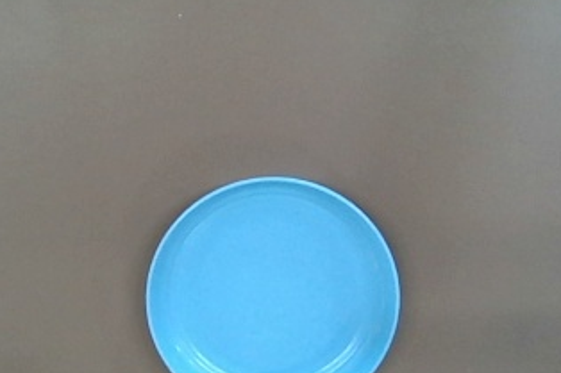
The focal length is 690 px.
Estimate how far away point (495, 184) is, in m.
0.546
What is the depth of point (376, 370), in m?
0.576
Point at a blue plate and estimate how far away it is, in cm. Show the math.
Location: (272, 281)
Endpoints: (147, 298), (399, 298)
Span in pixels = 399 - 147 = 252 px
True span ≈ 20.0 cm
Depth = focal length * true span / span in pixels = 690 * 20.0 / 252 = 54.8 cm
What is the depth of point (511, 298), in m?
0.563
